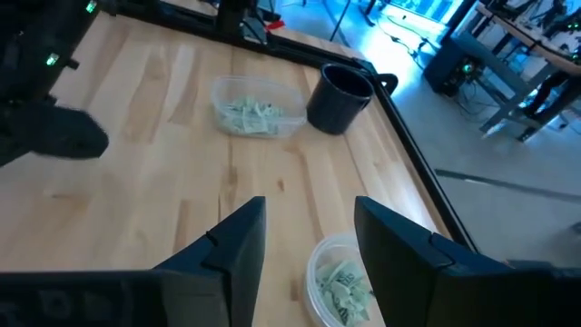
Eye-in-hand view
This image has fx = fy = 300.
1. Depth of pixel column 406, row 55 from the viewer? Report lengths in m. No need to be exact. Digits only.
3.9
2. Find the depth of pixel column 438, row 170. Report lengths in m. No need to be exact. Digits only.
2.3
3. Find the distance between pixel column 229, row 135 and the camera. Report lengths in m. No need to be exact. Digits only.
0.4
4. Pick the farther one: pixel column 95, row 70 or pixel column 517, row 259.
pixel column 517, row 259
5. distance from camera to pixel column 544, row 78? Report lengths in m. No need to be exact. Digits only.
2.7
